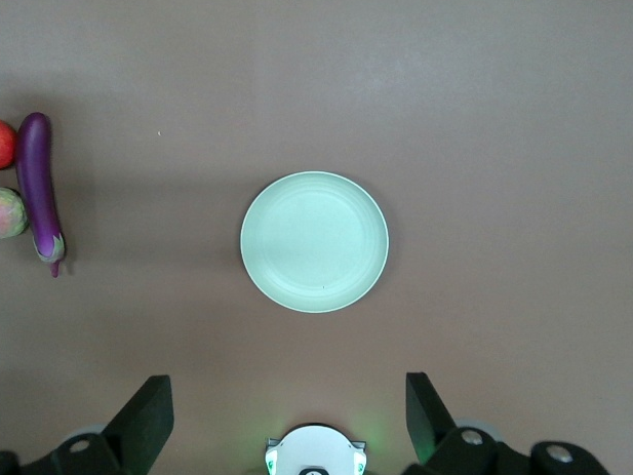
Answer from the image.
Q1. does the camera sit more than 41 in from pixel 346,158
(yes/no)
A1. no

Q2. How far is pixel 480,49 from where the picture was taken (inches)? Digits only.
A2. 21.4

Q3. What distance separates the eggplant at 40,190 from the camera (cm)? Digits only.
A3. 58.3

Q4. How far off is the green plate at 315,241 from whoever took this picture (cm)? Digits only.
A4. 62.2

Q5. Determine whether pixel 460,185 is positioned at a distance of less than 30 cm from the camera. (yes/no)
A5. no

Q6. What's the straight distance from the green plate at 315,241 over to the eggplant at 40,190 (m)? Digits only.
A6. 0.417

